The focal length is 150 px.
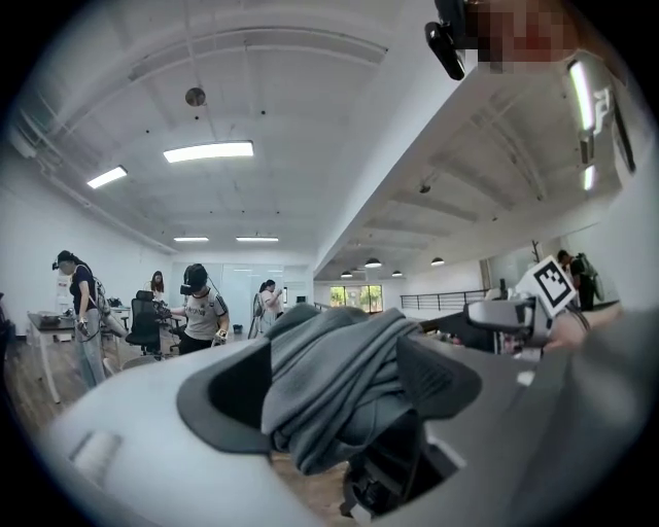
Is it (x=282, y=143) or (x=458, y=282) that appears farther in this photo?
(x=458, y=282)

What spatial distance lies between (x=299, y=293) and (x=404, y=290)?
15.703 ft

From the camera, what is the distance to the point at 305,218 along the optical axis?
4.65 m

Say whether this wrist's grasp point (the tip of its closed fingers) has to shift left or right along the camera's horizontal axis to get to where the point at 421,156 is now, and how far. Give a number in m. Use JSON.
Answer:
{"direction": "right", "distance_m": 0.604}

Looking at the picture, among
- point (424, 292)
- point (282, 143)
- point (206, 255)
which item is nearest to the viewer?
point (282, 143)

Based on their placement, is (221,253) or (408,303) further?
(408,303)

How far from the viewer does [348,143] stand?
2043 mm

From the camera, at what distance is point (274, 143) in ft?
6.74

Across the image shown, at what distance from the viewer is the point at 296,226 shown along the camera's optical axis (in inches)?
195.59

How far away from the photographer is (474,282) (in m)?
4.90

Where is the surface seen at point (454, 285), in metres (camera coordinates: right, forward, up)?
(5.108, 5.508, -0.937)

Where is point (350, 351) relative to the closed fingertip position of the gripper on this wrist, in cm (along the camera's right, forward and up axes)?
(0.7, 0.7, -1.9)

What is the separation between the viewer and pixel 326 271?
6506 mm

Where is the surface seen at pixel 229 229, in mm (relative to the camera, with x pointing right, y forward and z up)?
(-3440, 4553, 1145)

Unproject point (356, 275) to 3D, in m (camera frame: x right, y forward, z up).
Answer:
(1.051, 6.681, -0.524)

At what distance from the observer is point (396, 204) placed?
12.777 feet

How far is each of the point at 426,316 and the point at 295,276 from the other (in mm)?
5990

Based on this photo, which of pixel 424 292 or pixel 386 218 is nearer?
pixel 386 218

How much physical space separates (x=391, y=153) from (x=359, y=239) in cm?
446.2

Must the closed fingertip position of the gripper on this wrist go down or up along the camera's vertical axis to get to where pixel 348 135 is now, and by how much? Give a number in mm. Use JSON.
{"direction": "up", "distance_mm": 2021}

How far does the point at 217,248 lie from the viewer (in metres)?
4.50

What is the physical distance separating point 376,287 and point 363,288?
0.61 metres

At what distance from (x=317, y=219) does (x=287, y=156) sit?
2386 millimetres

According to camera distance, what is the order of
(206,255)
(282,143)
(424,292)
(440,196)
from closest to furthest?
(282,143)
(440,196)
(206,255)
(424,292)

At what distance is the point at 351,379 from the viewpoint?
10.4 centimetres

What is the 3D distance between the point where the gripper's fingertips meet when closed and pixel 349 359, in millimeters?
24

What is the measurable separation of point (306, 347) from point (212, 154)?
2.19m
